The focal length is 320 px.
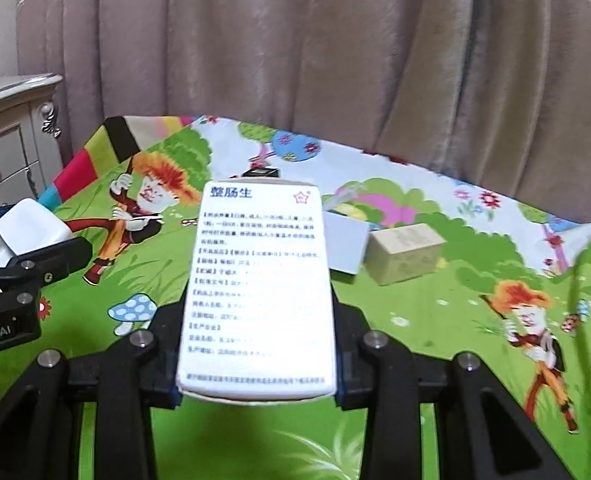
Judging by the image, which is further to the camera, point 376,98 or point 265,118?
point 265,118

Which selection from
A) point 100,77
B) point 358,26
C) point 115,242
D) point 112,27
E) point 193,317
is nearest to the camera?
point 193,317

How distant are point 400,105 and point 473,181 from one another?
0.209 meters

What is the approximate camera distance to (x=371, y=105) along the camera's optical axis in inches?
20.53

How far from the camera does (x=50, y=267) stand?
0.119 m

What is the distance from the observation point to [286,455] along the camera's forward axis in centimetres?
21.3

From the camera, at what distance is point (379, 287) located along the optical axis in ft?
1.279

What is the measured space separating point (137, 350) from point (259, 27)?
621mm

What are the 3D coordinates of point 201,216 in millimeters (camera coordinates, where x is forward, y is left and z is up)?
(93, 28, 7)

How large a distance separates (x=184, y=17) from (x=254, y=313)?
61.6 centimetres

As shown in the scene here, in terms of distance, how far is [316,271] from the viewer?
0.295ft

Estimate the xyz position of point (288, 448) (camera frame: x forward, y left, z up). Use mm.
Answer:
(219, 0, -169)

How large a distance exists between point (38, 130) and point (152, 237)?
0.469m

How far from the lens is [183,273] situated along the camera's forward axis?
1.191 ft

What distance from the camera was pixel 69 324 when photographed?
26.5cm

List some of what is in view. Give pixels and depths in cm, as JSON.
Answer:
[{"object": "bright green cartoon-print tablecloth", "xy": [437, 317], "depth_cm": 35.4}, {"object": "medicine box", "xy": [258, 280], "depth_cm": 8.6}]

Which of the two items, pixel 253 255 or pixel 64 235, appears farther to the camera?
pixel 64 235

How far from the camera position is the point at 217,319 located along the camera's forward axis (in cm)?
7.9
